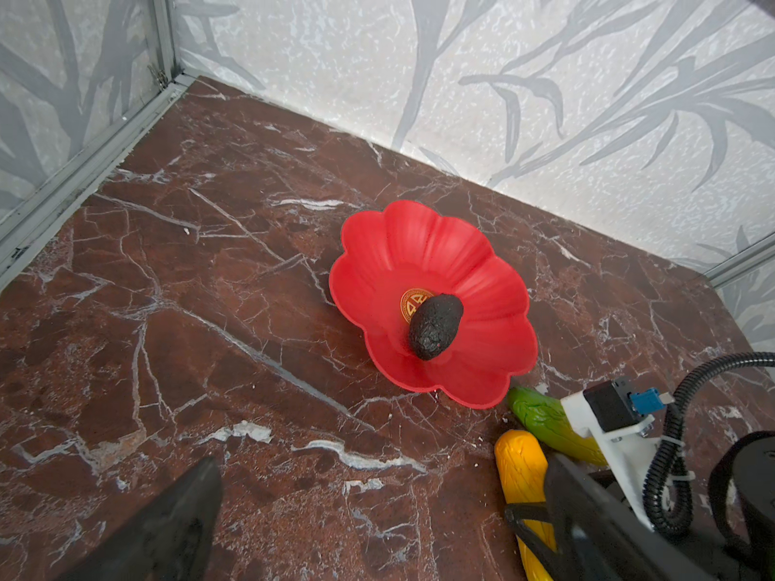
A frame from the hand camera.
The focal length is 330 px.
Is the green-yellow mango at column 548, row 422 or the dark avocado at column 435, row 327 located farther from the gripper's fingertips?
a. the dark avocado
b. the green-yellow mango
b
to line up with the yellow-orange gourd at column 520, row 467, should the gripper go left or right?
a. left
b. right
b
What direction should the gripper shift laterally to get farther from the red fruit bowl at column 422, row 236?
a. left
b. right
a
